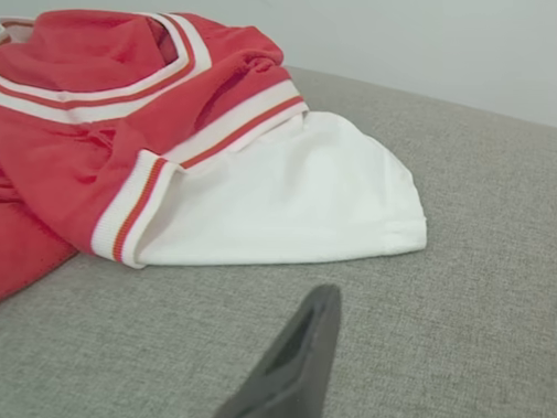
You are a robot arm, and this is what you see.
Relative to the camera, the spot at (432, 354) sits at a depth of 18.2 cm.
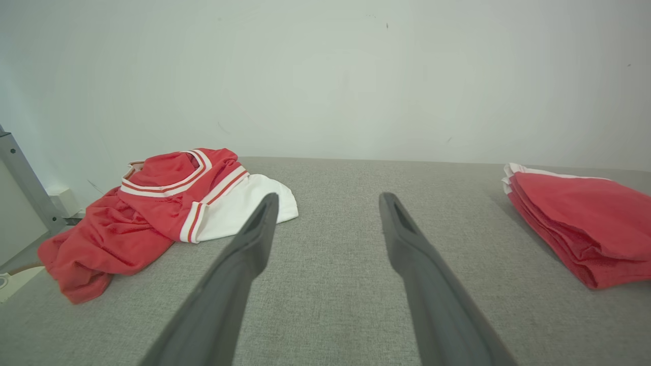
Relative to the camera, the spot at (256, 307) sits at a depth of 20.8 cm.
